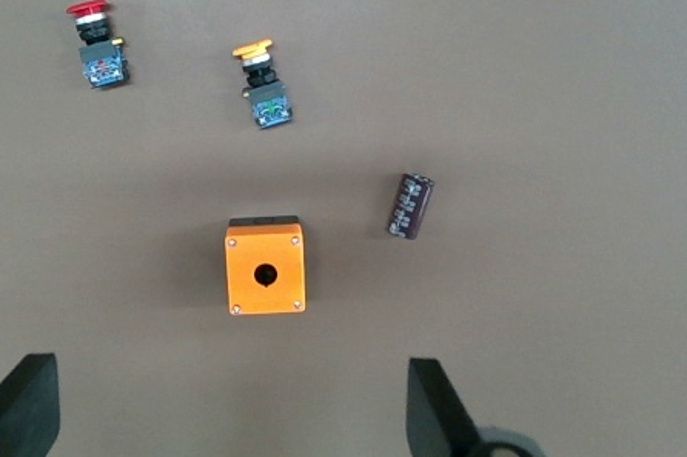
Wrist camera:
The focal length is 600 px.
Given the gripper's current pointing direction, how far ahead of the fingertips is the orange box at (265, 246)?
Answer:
About 38.5 centimeters.
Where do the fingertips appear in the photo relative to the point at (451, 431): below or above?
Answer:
Above.
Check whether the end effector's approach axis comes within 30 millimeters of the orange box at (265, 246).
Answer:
no
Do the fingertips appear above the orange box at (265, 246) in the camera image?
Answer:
No.
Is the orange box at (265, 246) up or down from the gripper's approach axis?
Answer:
Down.
